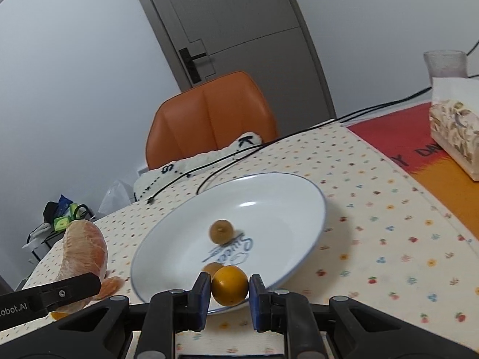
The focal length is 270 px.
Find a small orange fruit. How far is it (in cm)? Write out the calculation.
Pixel: (230, 285)
Opposite edges: (230, 265), (230, 306)
Size in the image = 306 - 265 = 41 px
True size ≈ 2.1 cm
Distance from the camera = focal length * true size / size in the image = 270 * 2.1 / 41 = 13.8 cm
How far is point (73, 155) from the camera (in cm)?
165.1
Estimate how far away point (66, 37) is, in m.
1.248
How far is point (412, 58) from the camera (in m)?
0.665
